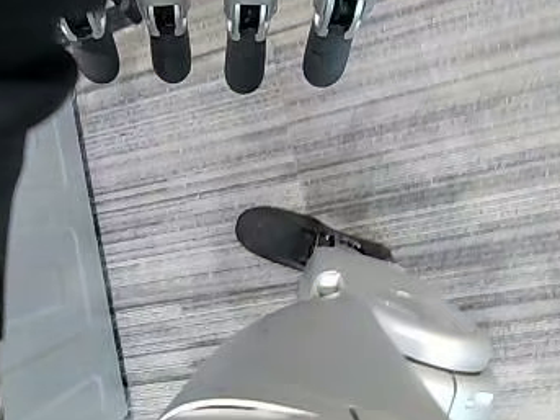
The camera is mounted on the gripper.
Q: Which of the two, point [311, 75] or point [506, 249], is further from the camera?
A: That's point [506, 249].
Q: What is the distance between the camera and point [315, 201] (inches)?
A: The depth is 24.6 in.
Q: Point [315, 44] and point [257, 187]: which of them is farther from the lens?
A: Point [257, 187], I'd say.
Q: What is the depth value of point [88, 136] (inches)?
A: 26.5 in or so.
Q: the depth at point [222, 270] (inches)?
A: It's roughly 25.3 in from the lens.
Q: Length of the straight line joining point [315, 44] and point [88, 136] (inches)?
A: The distance is about 22.1 in.
